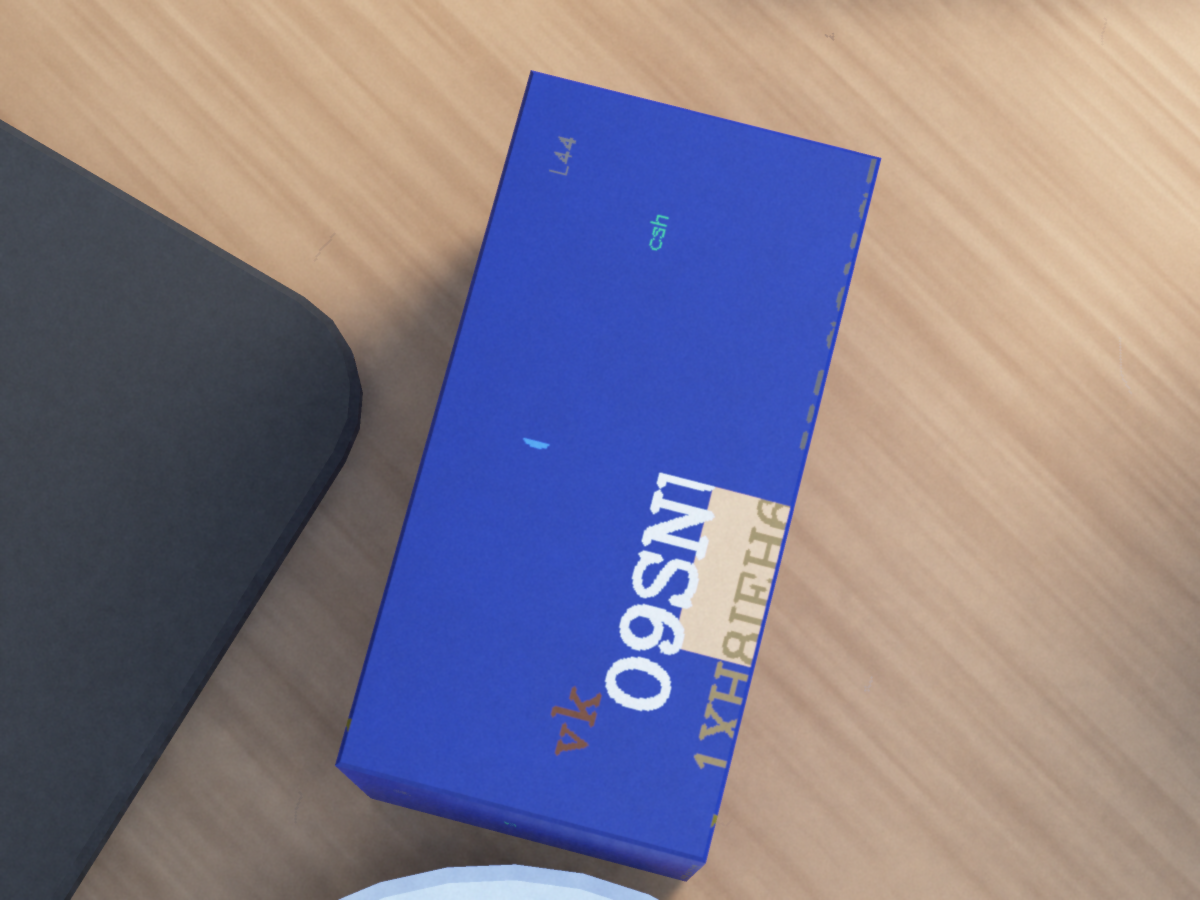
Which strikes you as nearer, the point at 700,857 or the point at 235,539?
the point at 700,857

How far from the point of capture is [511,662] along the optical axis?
45.0 centimetres

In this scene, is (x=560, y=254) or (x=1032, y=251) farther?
(x=1032, y=251)

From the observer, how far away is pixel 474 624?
17.78 inches

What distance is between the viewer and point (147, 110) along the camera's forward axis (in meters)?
0.557

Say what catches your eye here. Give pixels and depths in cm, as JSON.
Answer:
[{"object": "box", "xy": [610, 478], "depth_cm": 45.7}]

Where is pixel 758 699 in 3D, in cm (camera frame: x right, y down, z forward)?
(3.3, 5.2, 53.1)

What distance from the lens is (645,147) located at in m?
0.470

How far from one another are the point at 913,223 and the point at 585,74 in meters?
0.079

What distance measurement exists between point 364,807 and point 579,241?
0.135 meters

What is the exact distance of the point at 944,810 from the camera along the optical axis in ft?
1.729

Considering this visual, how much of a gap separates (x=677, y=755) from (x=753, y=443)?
5.8 cm

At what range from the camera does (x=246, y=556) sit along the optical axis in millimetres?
526

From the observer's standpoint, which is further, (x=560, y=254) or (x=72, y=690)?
(x=72, y=690)

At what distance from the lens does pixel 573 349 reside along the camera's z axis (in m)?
0.462

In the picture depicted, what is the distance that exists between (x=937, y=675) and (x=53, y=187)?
215 mm

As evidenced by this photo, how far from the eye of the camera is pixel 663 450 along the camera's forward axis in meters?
0.459

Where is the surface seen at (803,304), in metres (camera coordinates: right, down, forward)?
(0.037, -0.027, 0.465)
